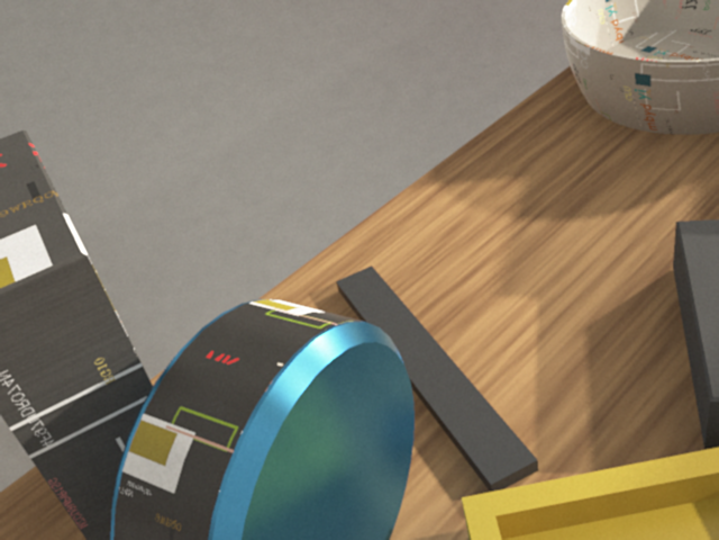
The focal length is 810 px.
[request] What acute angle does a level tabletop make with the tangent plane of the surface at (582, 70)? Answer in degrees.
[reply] 78
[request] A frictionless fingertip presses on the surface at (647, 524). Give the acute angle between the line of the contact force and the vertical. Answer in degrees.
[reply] 0
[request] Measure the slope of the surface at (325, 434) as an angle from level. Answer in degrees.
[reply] 90
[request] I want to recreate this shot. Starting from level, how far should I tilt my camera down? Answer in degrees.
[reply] 38
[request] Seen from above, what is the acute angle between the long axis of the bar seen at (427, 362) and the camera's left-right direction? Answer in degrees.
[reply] 65
